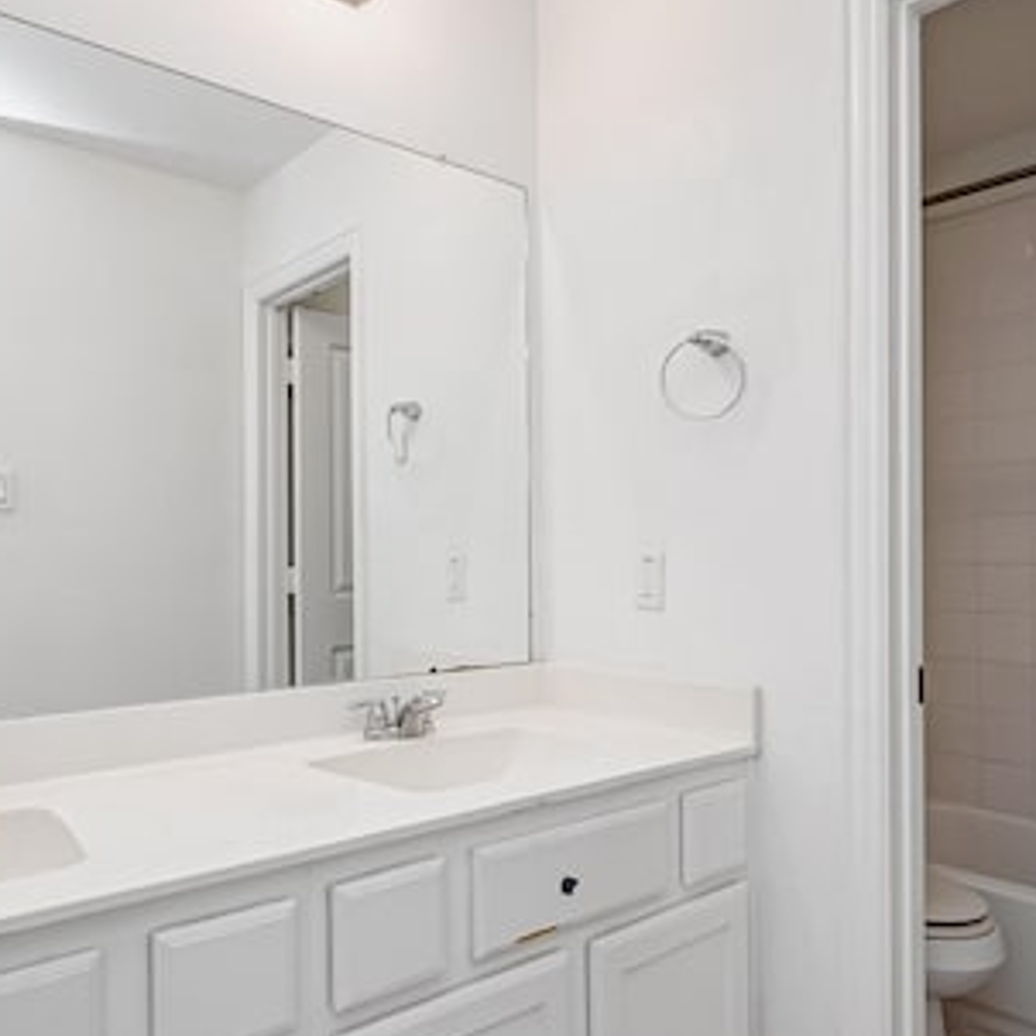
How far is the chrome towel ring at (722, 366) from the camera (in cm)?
178.2
